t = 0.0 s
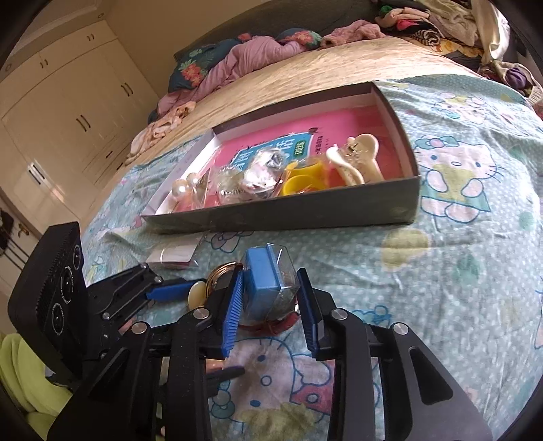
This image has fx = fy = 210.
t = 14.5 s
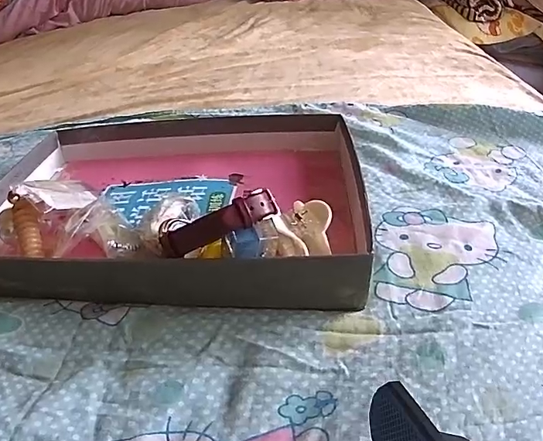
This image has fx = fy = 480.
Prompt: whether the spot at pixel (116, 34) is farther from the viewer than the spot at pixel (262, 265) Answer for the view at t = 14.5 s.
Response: Yes.

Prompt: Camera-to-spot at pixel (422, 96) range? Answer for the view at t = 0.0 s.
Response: Depth: 21.4 centimeters.

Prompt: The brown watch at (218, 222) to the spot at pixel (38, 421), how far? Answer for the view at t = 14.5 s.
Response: ~14.8 centimeters

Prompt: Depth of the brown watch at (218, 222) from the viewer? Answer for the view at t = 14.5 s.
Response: Approximately 25.7 centimeters.

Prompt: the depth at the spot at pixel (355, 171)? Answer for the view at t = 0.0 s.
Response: Roughly 12.8 centimeters.

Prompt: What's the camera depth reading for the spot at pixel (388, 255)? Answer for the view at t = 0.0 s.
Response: It's 12.0 centimeters away.

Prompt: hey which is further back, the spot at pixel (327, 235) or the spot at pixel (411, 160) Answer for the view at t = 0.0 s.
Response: The spot at pixel (327, 235) lies farther out.

